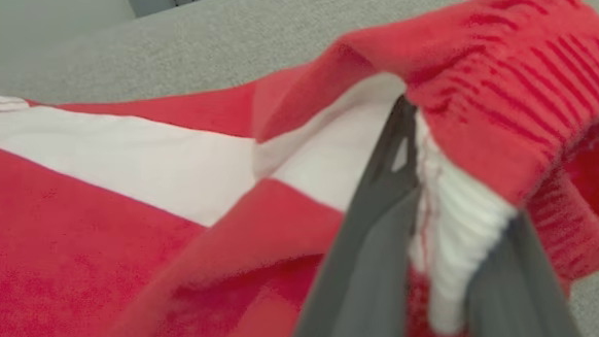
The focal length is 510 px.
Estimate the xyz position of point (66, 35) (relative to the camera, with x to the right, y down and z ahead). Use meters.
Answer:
(-0.255, -0.150, 0.608)

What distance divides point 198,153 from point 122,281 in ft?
0.192

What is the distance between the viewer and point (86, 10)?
59.6 cm

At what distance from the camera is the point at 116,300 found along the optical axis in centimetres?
20.5

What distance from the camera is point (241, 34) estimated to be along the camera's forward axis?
0.981 feet

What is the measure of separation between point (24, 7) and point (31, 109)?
36.3cm

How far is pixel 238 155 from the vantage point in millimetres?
234

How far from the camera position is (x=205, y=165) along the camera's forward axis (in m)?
0.234

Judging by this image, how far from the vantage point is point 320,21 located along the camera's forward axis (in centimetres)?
29.9

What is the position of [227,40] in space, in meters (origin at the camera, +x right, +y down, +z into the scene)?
(-0.041, -0.074, 0.296)

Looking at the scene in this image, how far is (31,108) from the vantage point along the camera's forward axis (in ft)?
0.888

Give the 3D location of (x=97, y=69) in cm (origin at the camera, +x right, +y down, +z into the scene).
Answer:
(-10.8, -5.5, 29.7)

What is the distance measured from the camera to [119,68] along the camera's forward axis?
0.962ft

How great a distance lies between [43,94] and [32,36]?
357 mm

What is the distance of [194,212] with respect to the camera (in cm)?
22.4
